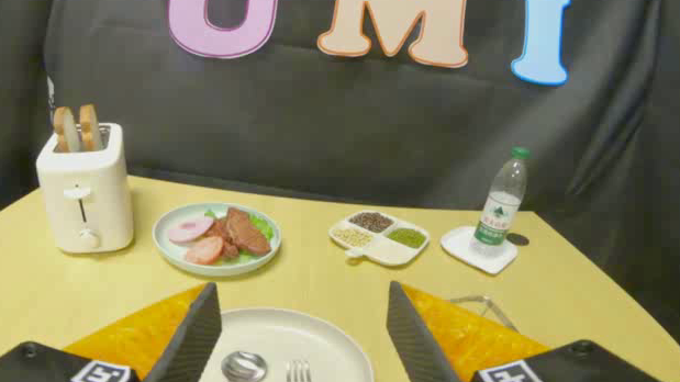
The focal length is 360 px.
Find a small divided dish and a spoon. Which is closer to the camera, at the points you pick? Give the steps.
Small divided dish: pixel (366, 238), depth ~ 60.6 cm
Spoon: pixel (244, 364), depth ~ 29.0 cm
Compare the depths: 29.0 < 60.6
Closer to the camera: spoon
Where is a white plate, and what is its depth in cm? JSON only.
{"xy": [336, 367], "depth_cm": 30.6}
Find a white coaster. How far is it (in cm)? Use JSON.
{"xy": [492, 262], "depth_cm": 54.5}
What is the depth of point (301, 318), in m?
0.368
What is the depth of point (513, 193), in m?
0.544
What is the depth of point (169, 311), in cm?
10.7
